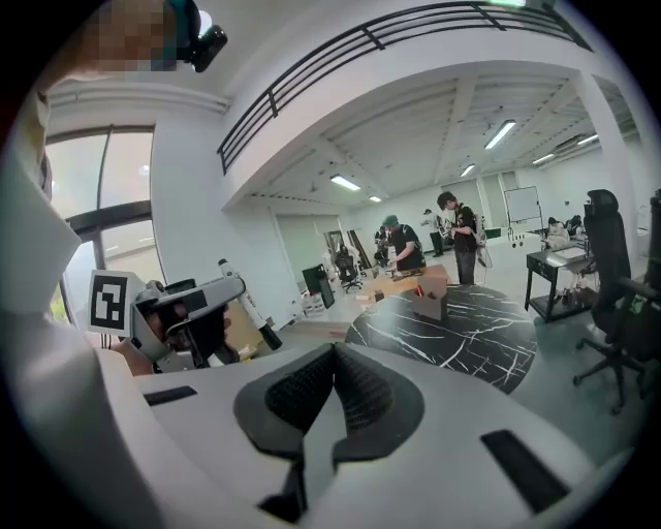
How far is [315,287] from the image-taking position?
389.0 cm

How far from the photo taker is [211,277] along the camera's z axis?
92.29 inches

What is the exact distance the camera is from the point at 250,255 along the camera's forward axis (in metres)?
3.039

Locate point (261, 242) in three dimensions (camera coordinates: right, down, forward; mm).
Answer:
(-1611, -546, 3301)

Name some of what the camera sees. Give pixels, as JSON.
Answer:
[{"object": "marker", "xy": [252, 307]}]

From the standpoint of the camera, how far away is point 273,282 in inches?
134.63

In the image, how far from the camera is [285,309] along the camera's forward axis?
11.688ft

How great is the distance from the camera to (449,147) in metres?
2.435

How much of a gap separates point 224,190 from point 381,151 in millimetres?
3092

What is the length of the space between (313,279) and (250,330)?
6.270 feet

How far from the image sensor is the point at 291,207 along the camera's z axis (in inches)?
161.22

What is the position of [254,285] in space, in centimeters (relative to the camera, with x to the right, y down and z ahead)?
(-163.7, 39.4, 302.2)

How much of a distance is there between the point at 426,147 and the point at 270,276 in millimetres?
4504

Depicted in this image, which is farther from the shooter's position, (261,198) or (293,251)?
(293,251)

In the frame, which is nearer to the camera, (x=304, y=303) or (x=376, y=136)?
(x=376, y=136)

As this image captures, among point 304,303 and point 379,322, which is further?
point 304,303

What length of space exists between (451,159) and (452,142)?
1.520 metres

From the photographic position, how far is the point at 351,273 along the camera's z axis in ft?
15.155
